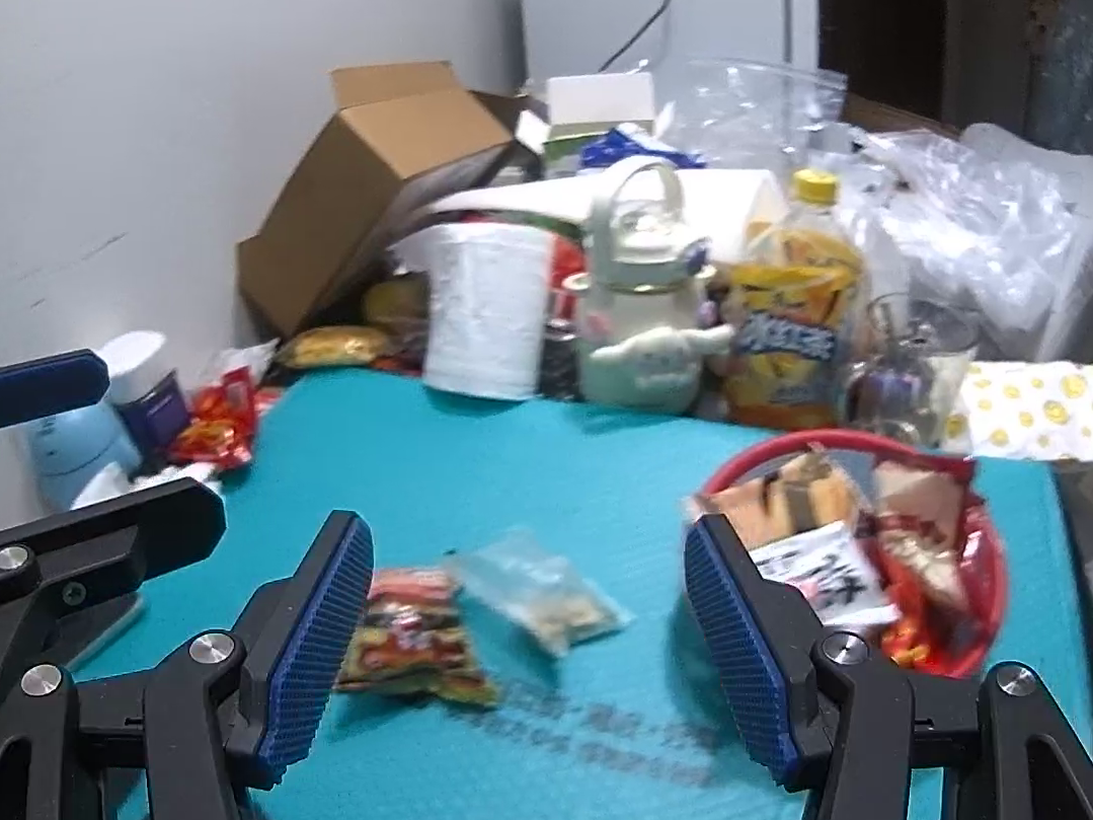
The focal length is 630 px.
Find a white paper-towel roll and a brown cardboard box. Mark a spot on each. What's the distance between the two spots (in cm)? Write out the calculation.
White paper-towel roll: at (488, 274), depth ≈ 46.0 cm
Brown cardboard box: at (409, 136), depth ≈ 52.4 cm
Offset in the image plane ≈ 15.5 cm
Depth offset = 52.4 - 46.0 = 6.4 cm
Straight-line distance = sqrt(offset in the image plane^2 + depth offset^2) = sqrt(15.5^2 + 6.4^2) = 16.8 cm
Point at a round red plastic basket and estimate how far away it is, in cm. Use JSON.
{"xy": [984, 552], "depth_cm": 23.2}
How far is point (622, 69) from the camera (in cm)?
96.9
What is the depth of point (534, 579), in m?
0.308
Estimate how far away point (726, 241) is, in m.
0.441
